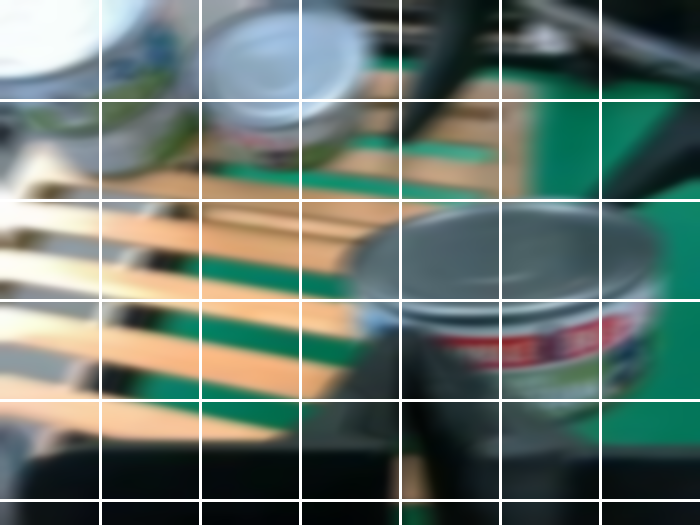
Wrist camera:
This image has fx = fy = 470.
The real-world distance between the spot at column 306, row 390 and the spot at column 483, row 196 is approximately 11.5 cm.
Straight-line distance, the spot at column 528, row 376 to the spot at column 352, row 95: 13.8 cm.
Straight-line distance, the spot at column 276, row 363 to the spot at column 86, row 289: 9.1 cm.
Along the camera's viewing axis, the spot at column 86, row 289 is 20.4 cm out.
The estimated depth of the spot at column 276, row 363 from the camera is 18.4 cm.
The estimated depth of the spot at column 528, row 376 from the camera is 10.9 cm.
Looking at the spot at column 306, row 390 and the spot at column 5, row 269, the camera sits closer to the spot at column 306, row 390.
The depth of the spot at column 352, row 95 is 19.8 cm.
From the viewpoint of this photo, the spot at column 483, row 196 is 21.3 cm away.
